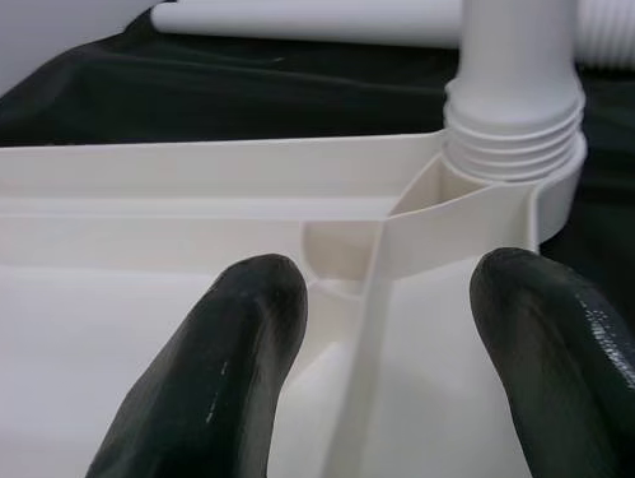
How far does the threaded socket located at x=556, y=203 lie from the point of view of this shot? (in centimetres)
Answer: Approximately 19.4 centimetres
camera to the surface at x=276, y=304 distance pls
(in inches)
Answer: Approximately 3.3 inches
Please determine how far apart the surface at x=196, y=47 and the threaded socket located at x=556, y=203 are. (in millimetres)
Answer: Approximately 340 millimetres
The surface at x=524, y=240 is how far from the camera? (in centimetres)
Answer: Approximately 18.3 centimetres
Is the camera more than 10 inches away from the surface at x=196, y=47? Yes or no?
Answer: Yes
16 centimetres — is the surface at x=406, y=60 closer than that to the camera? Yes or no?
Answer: No
